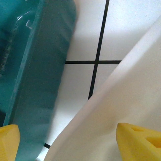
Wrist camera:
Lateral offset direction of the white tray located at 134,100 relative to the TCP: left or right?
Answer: right
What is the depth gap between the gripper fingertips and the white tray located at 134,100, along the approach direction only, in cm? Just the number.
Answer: 2.0
